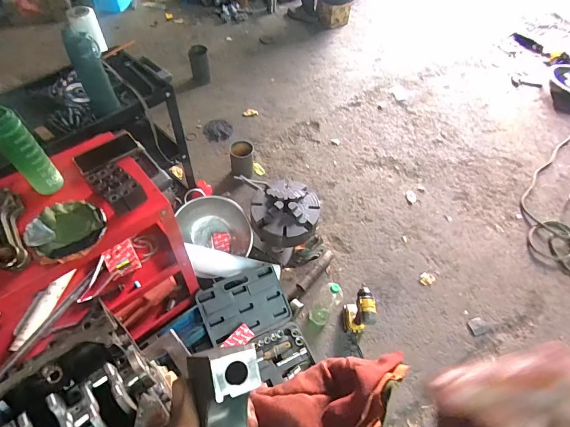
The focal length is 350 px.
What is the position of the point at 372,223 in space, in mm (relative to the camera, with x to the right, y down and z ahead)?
(464, 54, 1836)

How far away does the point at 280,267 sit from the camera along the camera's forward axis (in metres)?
1.533

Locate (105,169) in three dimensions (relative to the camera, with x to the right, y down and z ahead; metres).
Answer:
(-0.456, -0.112, 0.881)

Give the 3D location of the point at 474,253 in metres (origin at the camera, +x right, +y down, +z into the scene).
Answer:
(0.996, 0.211, 1.823)

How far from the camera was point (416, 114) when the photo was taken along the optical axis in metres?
2.417

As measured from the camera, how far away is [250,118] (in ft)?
7.465

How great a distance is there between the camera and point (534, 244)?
1.898 meters

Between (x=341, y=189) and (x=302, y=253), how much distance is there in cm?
50.2

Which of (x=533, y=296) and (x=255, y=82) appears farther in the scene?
(x=255, y=82)

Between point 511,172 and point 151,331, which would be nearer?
point 151,331

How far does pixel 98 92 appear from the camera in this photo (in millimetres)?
1003

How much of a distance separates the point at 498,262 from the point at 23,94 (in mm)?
2195

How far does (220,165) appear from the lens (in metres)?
2.031

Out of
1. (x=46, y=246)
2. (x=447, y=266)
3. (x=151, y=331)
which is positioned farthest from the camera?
(x=447, y=266)

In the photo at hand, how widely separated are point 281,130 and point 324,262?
39.03 inches

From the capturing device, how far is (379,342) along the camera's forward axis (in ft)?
4.870

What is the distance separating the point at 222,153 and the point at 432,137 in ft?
4.642

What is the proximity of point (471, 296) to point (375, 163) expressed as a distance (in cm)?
91.7

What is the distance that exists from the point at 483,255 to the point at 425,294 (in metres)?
0.463

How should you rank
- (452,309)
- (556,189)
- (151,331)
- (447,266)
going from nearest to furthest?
1. (151,331)
2. (452,309)
3. (447,266)
4. (556,189)

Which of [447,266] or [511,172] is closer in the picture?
[447,266]

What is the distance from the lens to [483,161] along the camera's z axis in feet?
7.461

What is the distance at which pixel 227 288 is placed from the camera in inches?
55.04
